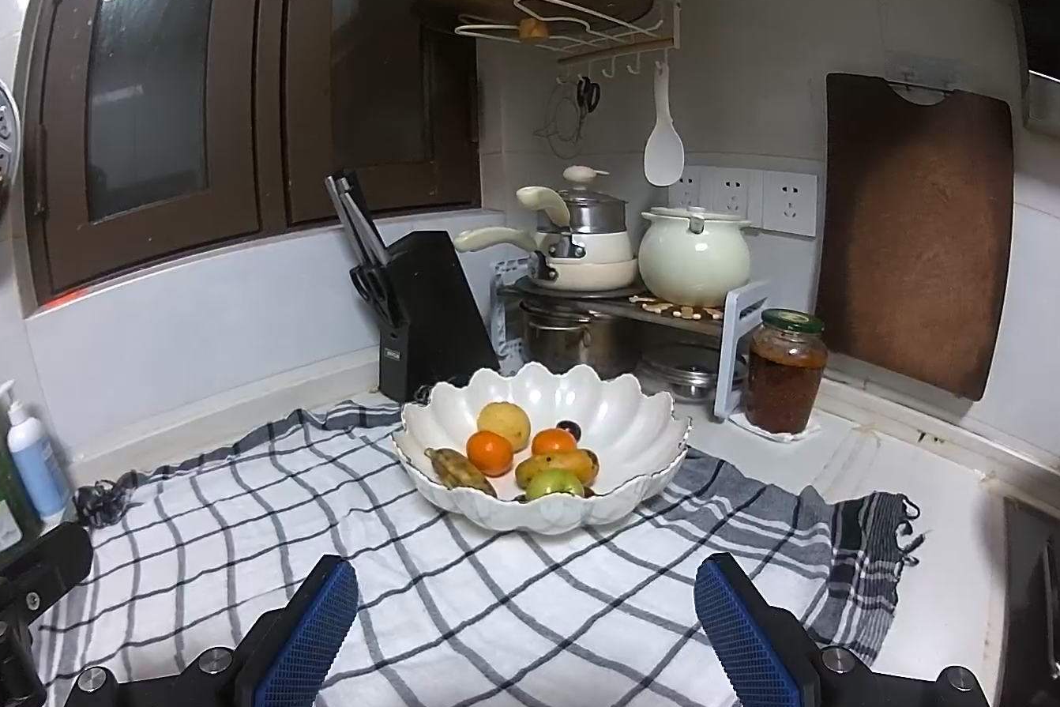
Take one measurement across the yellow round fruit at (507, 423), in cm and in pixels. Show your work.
Actual size ≈ 5.8 cm
Edge pixels: (483, 408), (529, 437)
Apparent size = sqrt((529 - 483)^2 + (437 - 408)^2) = 54 px
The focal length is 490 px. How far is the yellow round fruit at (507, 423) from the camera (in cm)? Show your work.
Distance = focal length * actual size / apparent size = 490 * 5.8 / 54 = 52.6 cm
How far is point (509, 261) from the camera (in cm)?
77.5
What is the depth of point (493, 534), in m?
0.42
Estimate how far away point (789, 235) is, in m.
0.60
